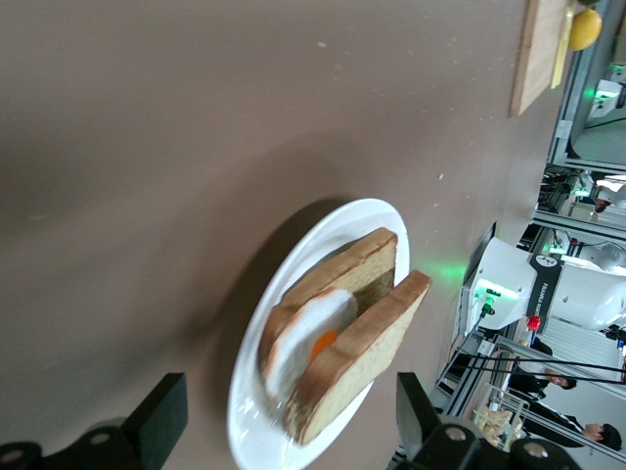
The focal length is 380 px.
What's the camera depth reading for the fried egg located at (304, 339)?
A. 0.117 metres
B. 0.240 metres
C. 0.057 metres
B. 0.240 metres
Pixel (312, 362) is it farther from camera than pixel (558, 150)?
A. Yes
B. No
B. No
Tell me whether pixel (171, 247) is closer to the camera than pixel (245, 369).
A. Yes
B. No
A. Yes
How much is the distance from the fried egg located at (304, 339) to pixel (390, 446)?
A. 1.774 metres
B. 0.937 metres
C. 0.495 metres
C. 0.495 metres
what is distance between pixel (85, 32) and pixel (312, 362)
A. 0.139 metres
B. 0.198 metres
B. 0.198 metres
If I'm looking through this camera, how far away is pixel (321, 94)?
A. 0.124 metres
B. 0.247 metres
B. 0.247 metres
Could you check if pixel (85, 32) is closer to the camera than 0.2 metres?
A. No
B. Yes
B. Yes
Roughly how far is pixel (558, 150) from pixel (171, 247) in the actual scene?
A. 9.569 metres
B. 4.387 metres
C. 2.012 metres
C. 2.012 metres
